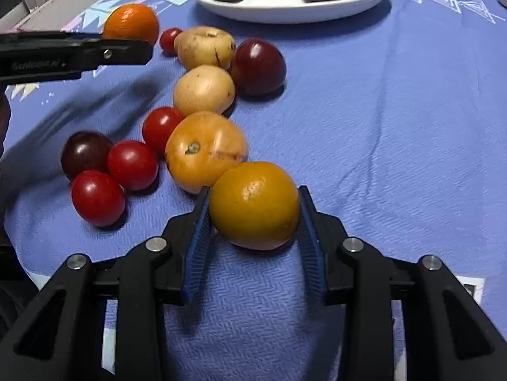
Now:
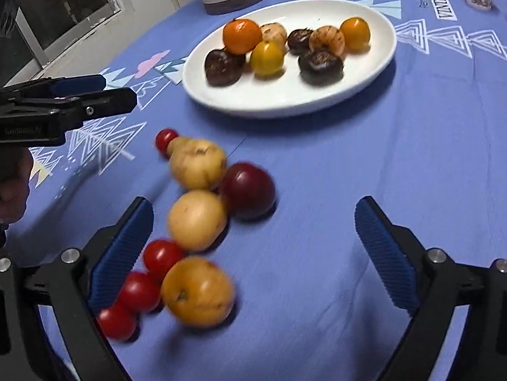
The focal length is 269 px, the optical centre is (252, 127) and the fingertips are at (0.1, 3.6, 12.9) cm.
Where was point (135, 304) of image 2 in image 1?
[129, 176]
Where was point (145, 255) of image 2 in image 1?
[146, 123]
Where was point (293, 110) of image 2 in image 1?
[300, 13]
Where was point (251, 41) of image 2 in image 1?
out of view
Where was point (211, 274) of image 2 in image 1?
[226, 123]
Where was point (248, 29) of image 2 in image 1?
out of view
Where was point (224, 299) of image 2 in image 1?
[241, 149]
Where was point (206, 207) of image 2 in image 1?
[218, 76]
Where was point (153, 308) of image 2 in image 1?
[148, 185]
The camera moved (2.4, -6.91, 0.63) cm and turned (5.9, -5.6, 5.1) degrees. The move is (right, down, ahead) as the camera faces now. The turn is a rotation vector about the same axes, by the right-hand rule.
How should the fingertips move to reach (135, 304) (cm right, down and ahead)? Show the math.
Same point in image 1: (129, 176)
Lens distortion: too large to triangulate
Depth by eye ≈ 13.7 cm
Right of the camera ≈ -7.7 cm
Down from the camera ≈ 11.6 cm
Offset = (right, down, depth) − fingertips = (-7.7, 11.6, 13.7) − (0.1, 3.6, 12.9) = (-7.8, 8.0, 0.8) cm
Between the fingers? no
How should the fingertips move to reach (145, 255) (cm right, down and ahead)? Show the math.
Same point in image 1: (146, 123)
Lens distortion: too large to triangulate
Depth by eye ≈ 16.0 cm
Right of the camera ≈ -7.4 cm
Down from the camera ≈ 8.7 cm
Offset = (right, down, depth) − fingertips = (-7.4, 8.7, 16.0) − (0.1, 3.6, 12.9) = (-7.5, 5.1, 3.1) cm
Between the fingers? no
